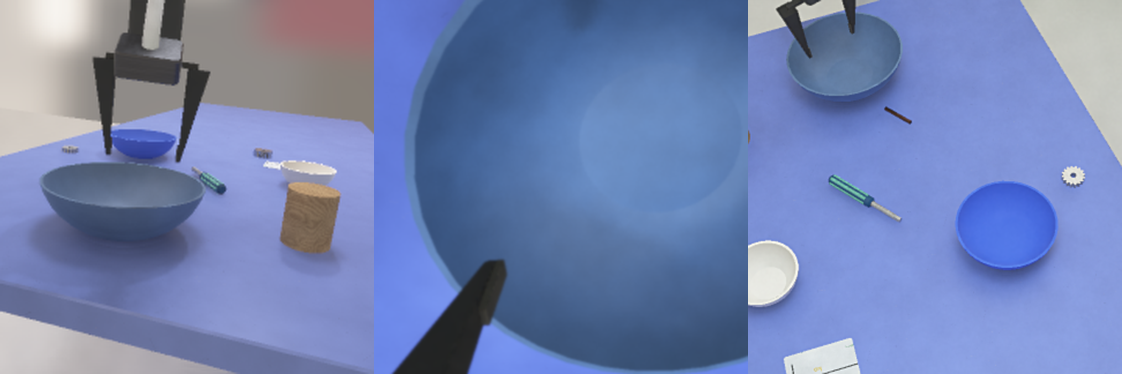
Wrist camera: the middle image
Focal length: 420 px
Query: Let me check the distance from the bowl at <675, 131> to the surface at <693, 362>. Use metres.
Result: Roughly 0.103 metres in a straight line.
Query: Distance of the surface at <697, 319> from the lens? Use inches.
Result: 7.5 inches from the camera.
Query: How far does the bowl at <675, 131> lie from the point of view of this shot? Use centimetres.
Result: Around 17.8 centimetres.
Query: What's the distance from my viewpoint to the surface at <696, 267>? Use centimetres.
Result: Looks like 19.9 centimetres.
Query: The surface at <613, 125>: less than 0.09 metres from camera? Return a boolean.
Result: False
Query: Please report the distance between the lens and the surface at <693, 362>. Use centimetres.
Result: Maybe 18.2 centimetres.
